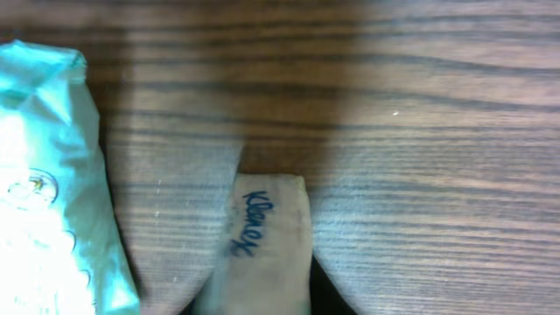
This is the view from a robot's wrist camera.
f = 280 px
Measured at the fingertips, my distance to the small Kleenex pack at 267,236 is 0.03 metres.
